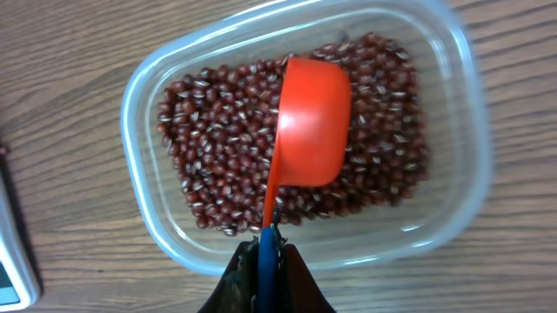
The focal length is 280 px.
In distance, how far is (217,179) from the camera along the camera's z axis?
6.30 inches

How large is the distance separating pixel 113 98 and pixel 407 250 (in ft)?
0.799

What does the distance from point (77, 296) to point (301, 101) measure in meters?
0.273

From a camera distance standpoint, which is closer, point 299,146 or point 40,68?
point 299,146

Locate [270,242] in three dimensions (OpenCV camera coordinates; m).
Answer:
(-0.002, 0.026, 0.086)

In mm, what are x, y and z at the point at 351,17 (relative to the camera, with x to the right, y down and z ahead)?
(48, -88, 179)

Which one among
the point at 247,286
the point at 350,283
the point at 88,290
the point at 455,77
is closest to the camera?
the point at 247,286

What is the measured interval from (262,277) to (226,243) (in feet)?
0.504

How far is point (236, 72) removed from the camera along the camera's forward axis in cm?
15.3

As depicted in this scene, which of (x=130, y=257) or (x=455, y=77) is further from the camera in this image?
(x=130, y=257)

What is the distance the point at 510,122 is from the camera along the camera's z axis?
0.169 m

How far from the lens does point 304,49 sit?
18.8 cm

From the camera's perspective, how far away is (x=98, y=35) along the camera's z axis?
21.7cm

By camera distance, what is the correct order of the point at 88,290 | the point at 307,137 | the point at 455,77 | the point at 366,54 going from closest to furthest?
the point at 307,137, the point at 366,54, the point at 455,77, the point at 88,290

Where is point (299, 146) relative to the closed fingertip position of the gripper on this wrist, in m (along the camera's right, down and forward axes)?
(0.010, -0.038, 0.021)

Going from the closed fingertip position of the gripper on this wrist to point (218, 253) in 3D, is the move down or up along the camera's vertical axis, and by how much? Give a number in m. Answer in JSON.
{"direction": "down", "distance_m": 0.040}

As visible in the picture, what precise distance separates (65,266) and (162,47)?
20.9 centimetres

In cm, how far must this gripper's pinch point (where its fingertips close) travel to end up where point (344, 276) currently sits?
12.5

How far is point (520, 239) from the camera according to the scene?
0.174m

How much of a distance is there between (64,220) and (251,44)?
21.8 centimetres

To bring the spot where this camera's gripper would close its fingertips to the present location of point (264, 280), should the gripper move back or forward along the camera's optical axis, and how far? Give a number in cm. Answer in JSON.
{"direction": "back", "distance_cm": 2.8}

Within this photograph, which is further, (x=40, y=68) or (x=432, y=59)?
(x=40, y=68)

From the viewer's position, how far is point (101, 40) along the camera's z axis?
0.711 feet

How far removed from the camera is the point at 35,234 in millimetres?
250

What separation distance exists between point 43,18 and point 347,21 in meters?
0.237

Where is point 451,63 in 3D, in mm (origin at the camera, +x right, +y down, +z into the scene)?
(107, -56, 171)

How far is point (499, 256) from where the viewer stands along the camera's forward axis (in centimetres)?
17.8
